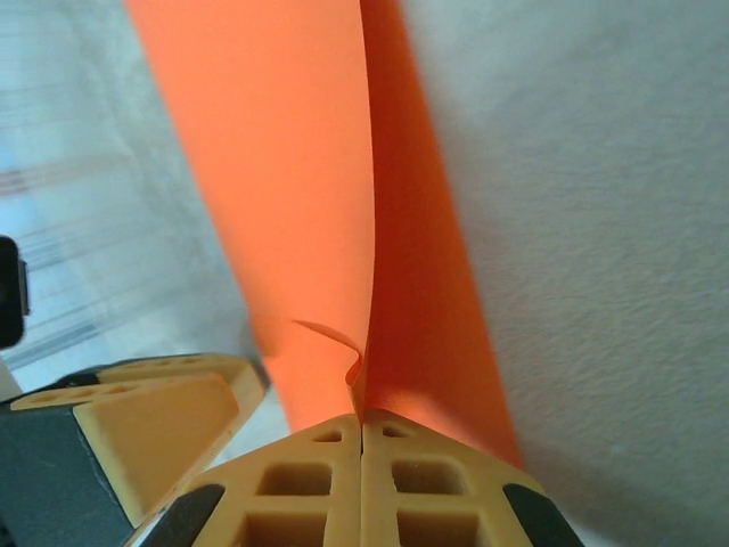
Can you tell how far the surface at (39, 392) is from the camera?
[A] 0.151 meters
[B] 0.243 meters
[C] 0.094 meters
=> A
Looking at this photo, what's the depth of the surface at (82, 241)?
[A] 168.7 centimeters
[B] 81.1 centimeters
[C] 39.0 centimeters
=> C
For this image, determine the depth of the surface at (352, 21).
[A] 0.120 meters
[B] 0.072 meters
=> B
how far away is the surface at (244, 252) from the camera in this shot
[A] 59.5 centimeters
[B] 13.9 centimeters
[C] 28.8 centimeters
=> B
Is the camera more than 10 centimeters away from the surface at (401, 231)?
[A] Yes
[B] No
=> B
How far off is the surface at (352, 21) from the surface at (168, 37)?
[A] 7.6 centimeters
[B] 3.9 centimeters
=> A
